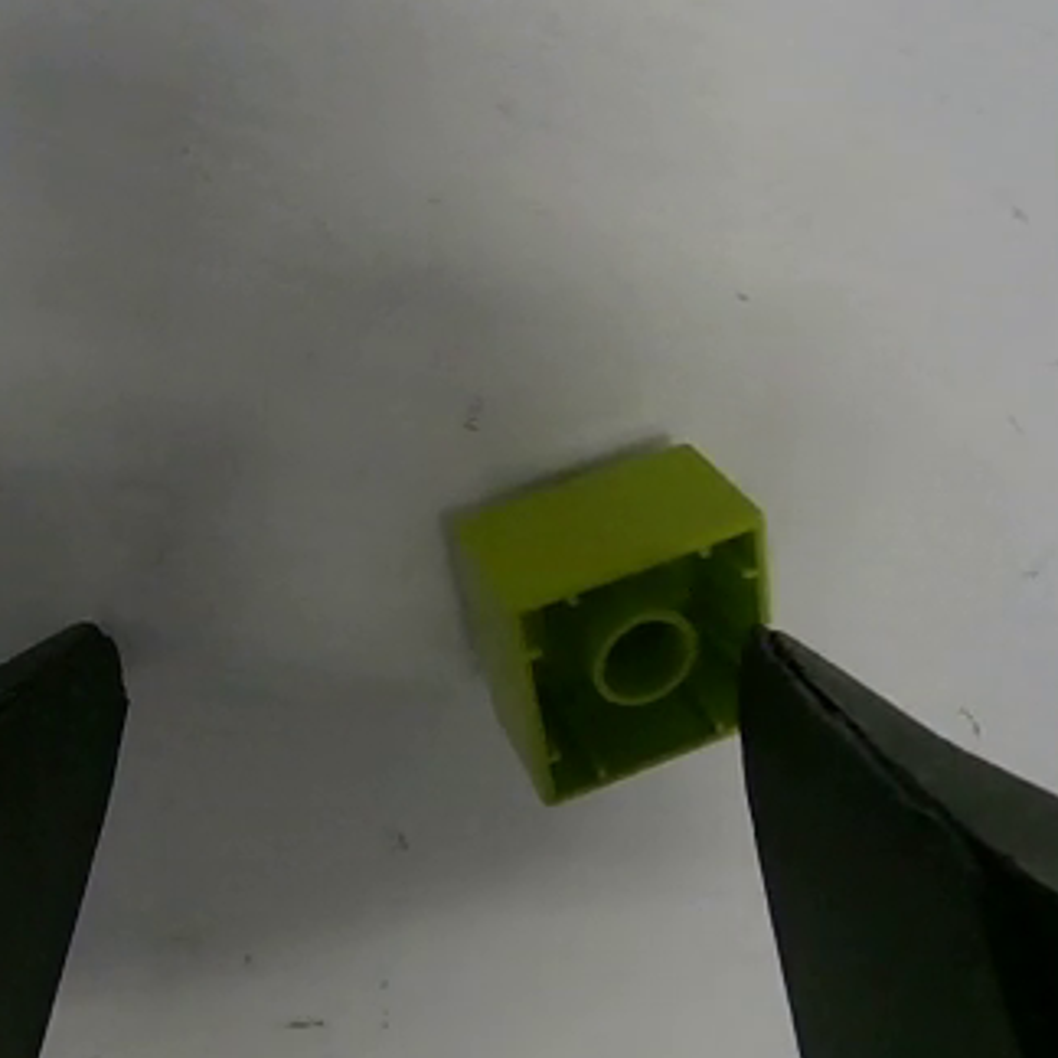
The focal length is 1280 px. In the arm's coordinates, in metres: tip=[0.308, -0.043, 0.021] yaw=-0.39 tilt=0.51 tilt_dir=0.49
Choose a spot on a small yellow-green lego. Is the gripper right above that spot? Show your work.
Small yellow-green lego: at (622, 622)
Spot straight below the gripper: (396, 598)
Gap right in the image ≈ 0.021 m
Gap up in the image ≈ 0.005 m
Image right, in the arm's axes = (cos(yaw), sin(yaw)) = (cos(-0.39), sin(-0.39)) = (0.925, -0.380)
Image up, in the arm's axes = (-sin(yaw), cos(yaw)) = (0.380, 0.925)
Move = gap right × image right + gap up × image up = 0.021 × (0.925, -0.380) + 0.005 × (0.380, 0.925) = (0.021, -0.003) m
Target = tip + move = (0.308, -0.043) + (0.021, -0.003) = (0.329, -0.046) m
Length of the move = √(0.021² + (-0.003)²) = 0.021 m
Lined up (within 0.02 m)? 0.021 ≥ 0.02, so no
